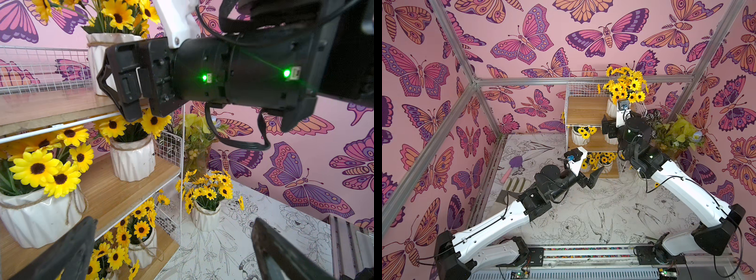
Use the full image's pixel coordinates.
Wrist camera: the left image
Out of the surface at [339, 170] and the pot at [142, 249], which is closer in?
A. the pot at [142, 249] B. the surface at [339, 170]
A
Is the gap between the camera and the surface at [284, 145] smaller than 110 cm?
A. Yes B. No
A
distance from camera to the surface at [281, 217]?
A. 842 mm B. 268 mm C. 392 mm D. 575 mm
D
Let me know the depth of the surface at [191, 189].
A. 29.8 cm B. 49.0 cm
B
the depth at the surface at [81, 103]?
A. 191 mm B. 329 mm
A
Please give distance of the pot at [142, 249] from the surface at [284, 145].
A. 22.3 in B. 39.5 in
A
